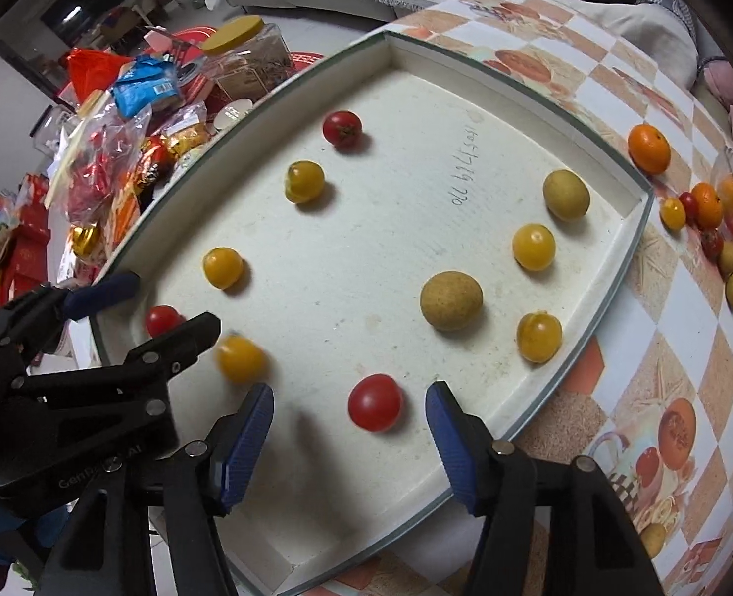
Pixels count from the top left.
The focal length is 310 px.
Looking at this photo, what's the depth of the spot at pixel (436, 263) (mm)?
Around 141 mm.

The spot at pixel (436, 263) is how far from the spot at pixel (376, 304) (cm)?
The distance is about 3.5 cm.

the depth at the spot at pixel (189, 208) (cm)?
The depth is 16.5 cm.

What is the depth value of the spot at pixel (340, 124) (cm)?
15.1 cm, roughly.

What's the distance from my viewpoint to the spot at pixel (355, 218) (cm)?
About 15.4 cm.

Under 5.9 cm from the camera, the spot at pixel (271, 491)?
no

